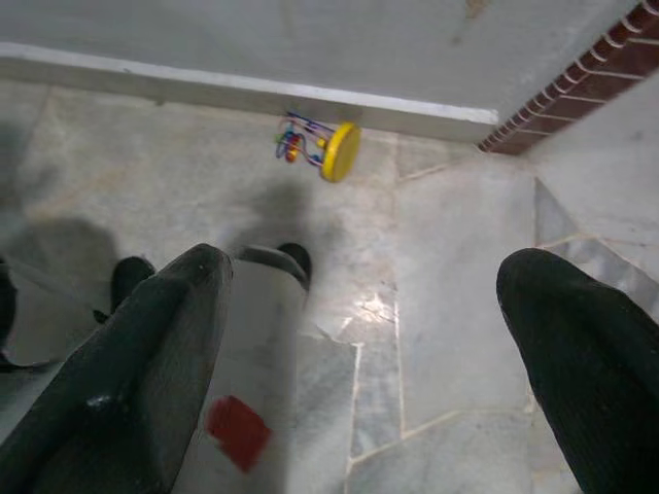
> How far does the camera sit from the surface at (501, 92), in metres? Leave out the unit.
0.500
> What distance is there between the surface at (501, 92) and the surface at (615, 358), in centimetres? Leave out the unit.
50.8
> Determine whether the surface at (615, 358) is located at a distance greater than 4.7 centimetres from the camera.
yep
